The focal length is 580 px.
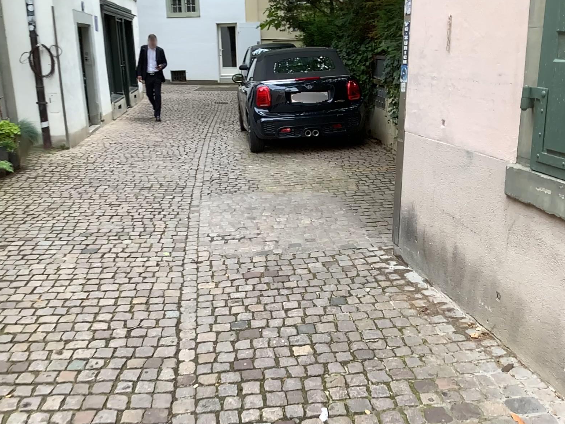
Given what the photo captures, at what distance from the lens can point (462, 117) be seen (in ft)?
10.2

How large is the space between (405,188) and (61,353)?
7.73 feet

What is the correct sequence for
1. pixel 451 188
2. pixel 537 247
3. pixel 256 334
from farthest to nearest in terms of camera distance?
pixel 451 188 > pixel 256 334 > pixel 537 247

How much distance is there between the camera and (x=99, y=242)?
177 inches

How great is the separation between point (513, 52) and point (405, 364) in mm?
1501

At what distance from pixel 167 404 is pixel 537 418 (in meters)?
1.51

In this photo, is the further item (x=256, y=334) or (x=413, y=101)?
(x=413, y=101)

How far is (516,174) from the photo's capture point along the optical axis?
8.24 feet

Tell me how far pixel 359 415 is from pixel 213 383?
0.68 m

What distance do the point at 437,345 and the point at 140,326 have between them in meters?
1.57

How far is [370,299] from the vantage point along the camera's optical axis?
3427 mm

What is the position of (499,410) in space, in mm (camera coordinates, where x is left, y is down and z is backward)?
(-877, 799, -2360)

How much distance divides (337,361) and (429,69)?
1754 mm

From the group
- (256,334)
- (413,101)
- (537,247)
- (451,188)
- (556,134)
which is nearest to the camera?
(556,134)

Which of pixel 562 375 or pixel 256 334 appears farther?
pixel 256 334

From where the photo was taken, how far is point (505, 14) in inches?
104

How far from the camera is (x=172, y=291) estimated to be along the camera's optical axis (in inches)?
142

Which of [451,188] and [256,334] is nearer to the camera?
[256,334]

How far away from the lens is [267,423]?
2.33 meters

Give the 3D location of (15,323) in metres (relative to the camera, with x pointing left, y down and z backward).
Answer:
(1.48, 0.62, -3.15)

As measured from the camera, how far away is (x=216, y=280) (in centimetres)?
377

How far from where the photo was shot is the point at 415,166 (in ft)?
12.0

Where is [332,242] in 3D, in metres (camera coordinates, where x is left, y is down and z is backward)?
(-0.38, 0.23, -4.44)
